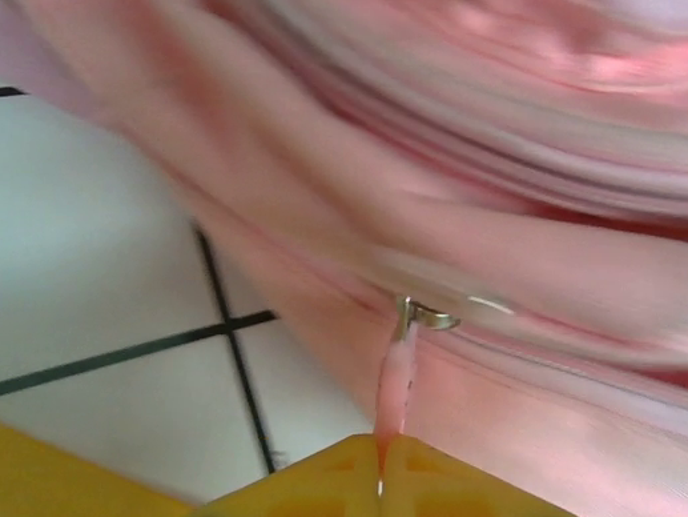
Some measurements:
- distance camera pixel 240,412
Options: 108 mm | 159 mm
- 159 mm
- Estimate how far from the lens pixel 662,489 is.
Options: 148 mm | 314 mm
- 148 mm
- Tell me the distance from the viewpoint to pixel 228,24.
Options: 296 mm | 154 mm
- 154 mm
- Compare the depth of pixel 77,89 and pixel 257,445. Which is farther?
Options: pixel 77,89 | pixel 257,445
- pixel 77,89
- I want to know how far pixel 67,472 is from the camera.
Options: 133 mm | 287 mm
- 133 mm
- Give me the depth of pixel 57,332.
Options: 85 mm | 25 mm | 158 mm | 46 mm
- 158 mm
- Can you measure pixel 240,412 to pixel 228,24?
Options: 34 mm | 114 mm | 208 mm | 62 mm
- 114 mm
